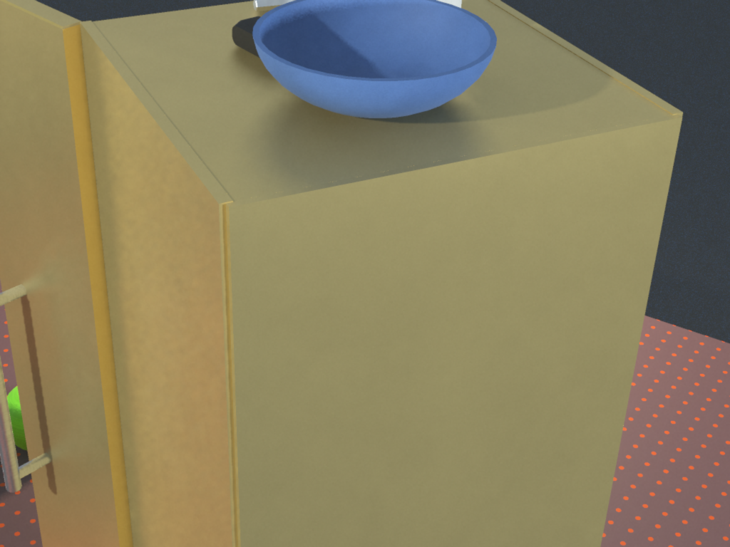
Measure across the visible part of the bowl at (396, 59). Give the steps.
True size ~ 10.4 cm
Endpoints: (261, 59), (491, 59)
Size in the image = 491 - 261 = 230 px
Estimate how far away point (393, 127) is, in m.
0.54
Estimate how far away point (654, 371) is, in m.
1.33
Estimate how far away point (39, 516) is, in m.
0.93
